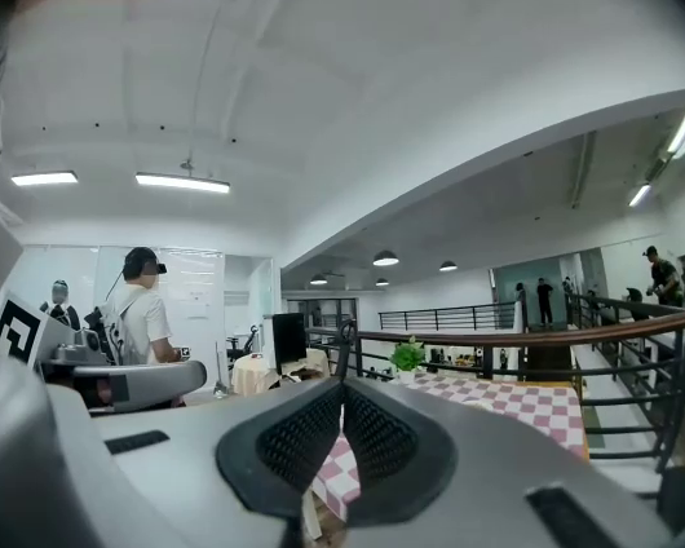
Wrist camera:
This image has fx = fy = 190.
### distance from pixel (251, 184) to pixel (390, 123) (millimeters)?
2769 mm

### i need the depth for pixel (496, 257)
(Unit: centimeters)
500.4 cm

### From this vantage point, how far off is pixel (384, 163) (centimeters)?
172.9 cm

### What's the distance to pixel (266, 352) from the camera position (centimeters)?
146.2 cm

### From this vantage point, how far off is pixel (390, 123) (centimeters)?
166.5 cm

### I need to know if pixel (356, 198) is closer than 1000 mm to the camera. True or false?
false

